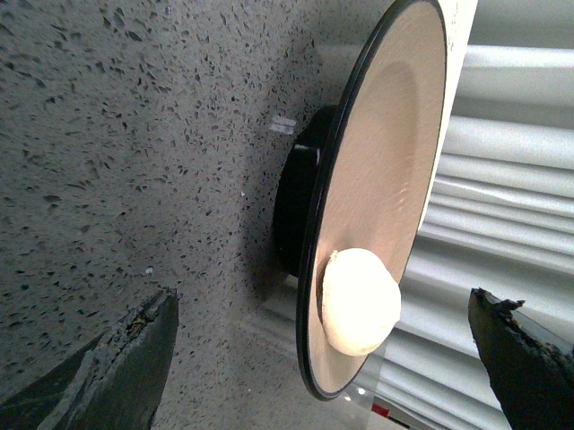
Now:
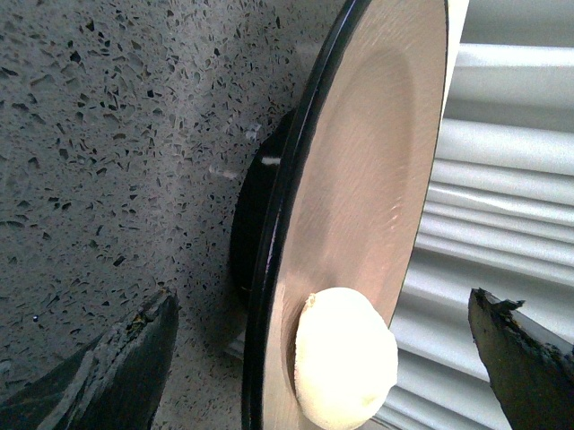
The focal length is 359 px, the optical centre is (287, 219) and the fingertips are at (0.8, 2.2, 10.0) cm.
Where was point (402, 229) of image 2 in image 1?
[408, 211]
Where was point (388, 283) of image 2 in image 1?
[396, 256]
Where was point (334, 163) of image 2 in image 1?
[352, 152]
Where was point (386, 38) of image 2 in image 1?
[396, 54]
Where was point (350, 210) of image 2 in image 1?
[364, 190]
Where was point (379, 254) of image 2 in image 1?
[389, 231]
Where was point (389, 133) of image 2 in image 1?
[397, 128]
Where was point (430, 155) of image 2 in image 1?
[433, 148]
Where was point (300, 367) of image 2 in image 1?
[327, 303]
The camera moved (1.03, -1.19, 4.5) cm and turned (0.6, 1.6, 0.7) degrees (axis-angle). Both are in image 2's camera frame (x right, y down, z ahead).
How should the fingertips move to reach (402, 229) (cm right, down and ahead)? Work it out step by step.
Match in image 1: (408, 211)
Lens distortion: small
With the camera's turn undone = (408, 211) rotated by (-0.6, -1.6, -0.7) degrees = (397, 213)
Shift in y = 213 - 229 = -16 px
Pixels from centre = 213 - 219 = -6 px
Depth = (focal length · move down - pixels from centre · move ahead) / shift = (359 · (-1.19) - (-6) · 4.5) / (-16) = (-427.21 - (-27)) / (-16) = -400.21 / (-16) = 25.0 cm
Right of the camera = (x - centre x) · depth / focal length = (402 - 287) · 25.0 / 359 = 8.0 cm
Down from the camera = (y - centre y) · depth / focal length = (229 - 219) · 25.0 / 359 = 0.7 cm
Offset = (right, down, depth) - fingertips = (8.0, 0.7, 25.0) - (0.8, 2.2, 10.0) = (7.2, -1.5, 15.0) cm
Is that point where the fingertips would close? no
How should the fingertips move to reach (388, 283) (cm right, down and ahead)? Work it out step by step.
Match in image 1: (396, 256)
Lens distortion: small
With the camera's turn undone = (396, 256) rotated by (-0.6, -1.6, -0.7) degrees = (386, 258)
Shift in y = 258 - 283 = -25 px
Pixels from centre = 258 - 219 = 39 px
Depth = (focal length · move down - pixels from centre · move ahead) / shift = (359 · (-1.19) - 39 · 4.5) / (-25) = (-427.21 - 175.5) / (-25) = -602.71 / (-25) = 24.1 cm
Right of the camera = (x - centre x) · depth / focal length = (388 - 287) · 24.1 / 359 = 6.8 cm
Down from the camera = (y - centre y) · depth / focal length = (283 - 219) · 24.1 / 359 = 4.3 cm
Offset = (right, down, depth) - fingertips = (6.8, 4.3, 24.1) - (0.8, 2.2, 10.0) = (6.0, 2.1, 14.1) cm
Is that point where the fingertips would close? no
